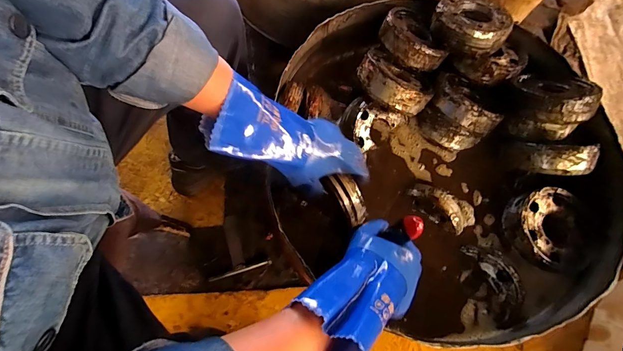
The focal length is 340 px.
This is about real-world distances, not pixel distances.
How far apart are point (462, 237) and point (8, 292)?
511 mm

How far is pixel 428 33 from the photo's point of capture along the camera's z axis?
22.46 inches

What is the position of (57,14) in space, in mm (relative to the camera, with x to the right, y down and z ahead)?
(-195, -123, 251)

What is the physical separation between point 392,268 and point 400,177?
0.217 m

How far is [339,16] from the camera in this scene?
565 millimetres

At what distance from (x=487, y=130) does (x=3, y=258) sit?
0.578 metres

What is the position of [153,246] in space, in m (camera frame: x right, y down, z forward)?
(-0.351, 0.157, 0.735)

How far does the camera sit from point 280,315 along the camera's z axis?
302 mm

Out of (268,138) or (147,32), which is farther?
(268,138)

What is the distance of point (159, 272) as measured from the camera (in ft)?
2.346

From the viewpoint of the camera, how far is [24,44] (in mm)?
226

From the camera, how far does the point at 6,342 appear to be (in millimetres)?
176

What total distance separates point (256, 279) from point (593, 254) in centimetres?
57.0

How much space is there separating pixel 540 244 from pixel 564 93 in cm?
22.0

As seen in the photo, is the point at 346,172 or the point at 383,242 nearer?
the point at 383,242

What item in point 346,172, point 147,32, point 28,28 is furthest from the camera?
point 346,172

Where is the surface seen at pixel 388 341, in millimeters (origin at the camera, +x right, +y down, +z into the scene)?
(157, 340, 699)

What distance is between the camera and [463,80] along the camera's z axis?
0.579 m

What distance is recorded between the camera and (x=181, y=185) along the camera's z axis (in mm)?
765

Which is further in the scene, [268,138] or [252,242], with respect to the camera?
[252,242]

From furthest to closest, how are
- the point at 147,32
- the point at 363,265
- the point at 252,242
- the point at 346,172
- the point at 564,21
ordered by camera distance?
the point at 564,21, the point at 252,242, the point at 346,172, the point at 363,265, the point at 147,32

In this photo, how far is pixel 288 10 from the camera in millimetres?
674

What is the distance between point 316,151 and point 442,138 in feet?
0.813
